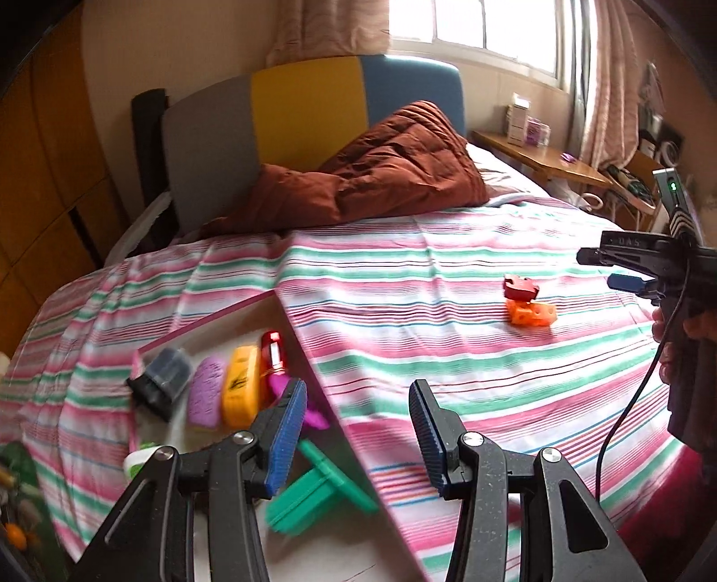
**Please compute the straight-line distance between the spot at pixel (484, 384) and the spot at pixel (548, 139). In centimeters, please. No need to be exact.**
Roughly 152 centimeters.

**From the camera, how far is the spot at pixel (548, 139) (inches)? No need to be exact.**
Looks like 38 inches.

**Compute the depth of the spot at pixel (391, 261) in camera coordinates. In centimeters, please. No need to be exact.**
36 centimeters or so.

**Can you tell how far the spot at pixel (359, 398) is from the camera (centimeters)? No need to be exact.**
Looks like 22 centimeters.

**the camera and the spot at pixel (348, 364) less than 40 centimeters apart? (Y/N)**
Y

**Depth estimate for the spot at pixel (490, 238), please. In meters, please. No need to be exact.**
The spot at pixel (490, 238) sits about 0.39 meters away.

